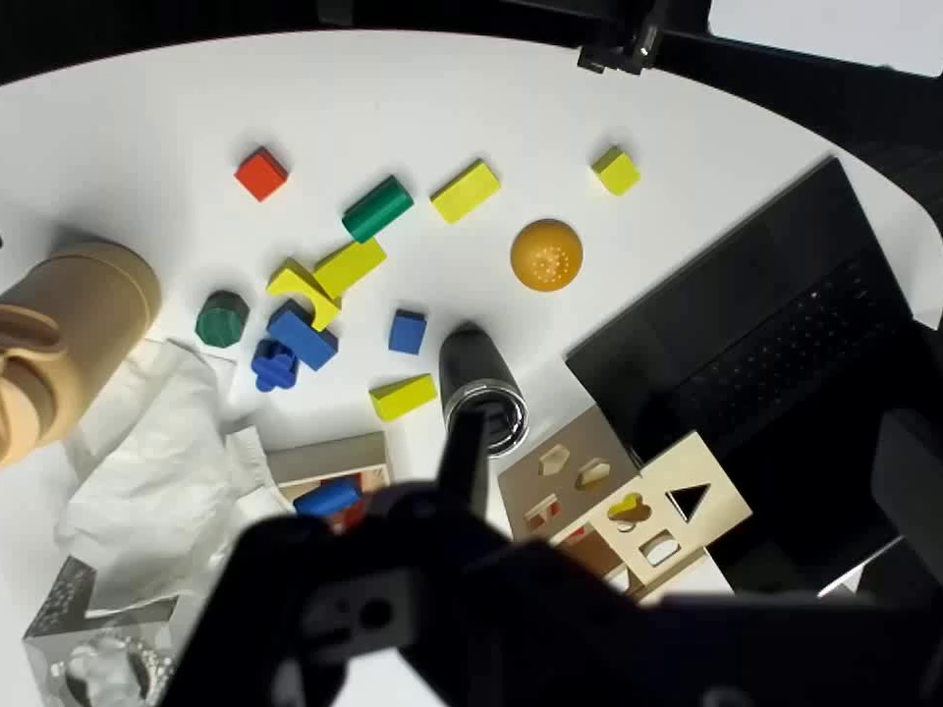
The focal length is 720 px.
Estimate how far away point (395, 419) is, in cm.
74.0
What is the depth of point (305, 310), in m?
0.67
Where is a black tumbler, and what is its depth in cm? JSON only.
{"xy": [479, 386], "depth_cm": 59.9}
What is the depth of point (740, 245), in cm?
73.4
